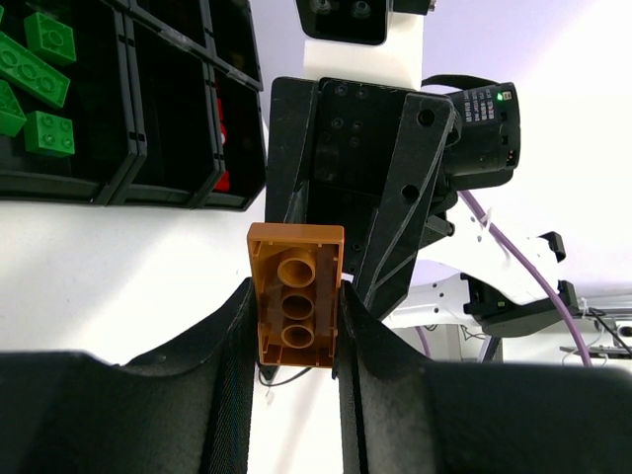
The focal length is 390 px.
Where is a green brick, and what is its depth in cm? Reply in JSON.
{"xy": [49, 37], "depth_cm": 33.8}
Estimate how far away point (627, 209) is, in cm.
71.7
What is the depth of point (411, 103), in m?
0.162
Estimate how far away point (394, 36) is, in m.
0.175
